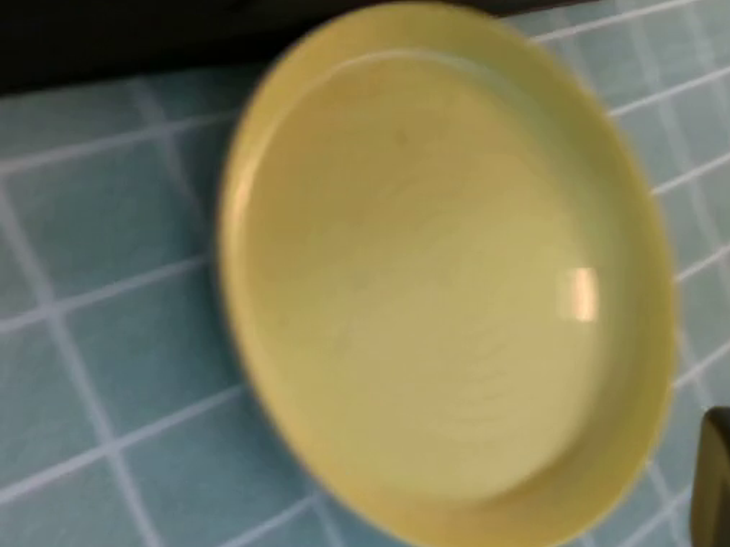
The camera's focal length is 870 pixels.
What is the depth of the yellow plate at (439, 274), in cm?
31.0
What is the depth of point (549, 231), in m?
0.364
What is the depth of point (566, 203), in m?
0.369
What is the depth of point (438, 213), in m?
0.327
